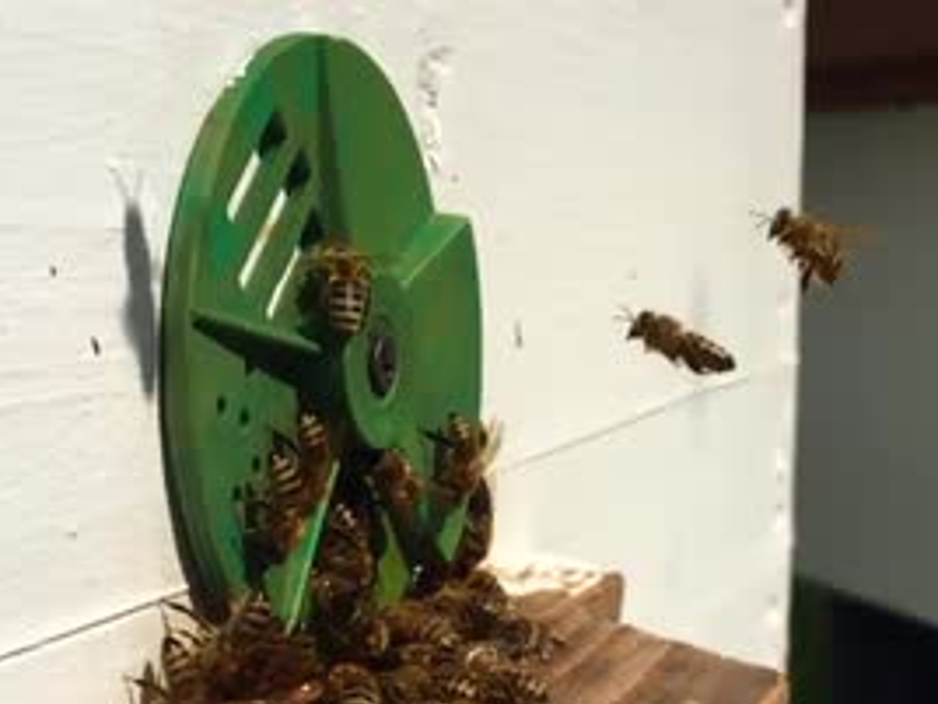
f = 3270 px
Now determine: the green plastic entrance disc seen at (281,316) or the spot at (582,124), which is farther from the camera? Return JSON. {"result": "spot at (582,124)"}
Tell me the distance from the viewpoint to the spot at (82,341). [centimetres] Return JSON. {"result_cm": 59.0}
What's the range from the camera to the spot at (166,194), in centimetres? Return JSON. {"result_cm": 61.0}
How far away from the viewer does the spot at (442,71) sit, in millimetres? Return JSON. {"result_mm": 722}
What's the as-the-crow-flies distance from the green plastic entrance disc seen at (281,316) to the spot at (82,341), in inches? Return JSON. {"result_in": 2.5}
